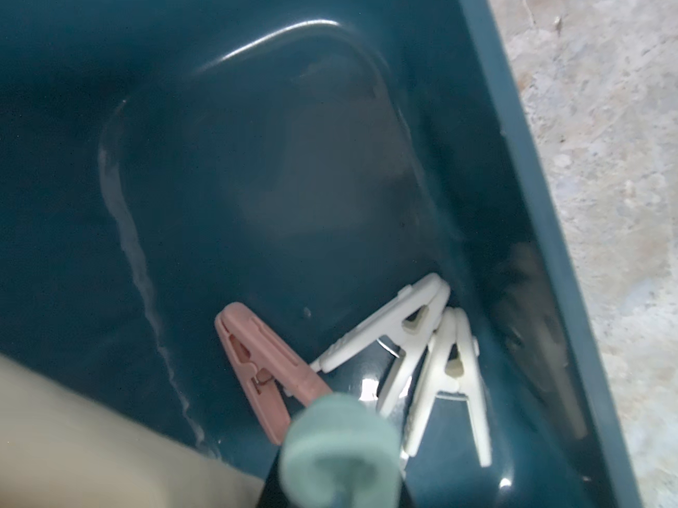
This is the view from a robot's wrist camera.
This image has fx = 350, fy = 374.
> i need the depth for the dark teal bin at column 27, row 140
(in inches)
5.0
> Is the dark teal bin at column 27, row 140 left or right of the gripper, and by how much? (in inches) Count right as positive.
-4.6
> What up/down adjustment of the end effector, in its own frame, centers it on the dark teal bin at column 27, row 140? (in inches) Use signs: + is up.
2.4
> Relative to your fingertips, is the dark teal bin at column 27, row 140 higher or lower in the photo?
higher
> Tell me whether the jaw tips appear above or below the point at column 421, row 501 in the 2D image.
above
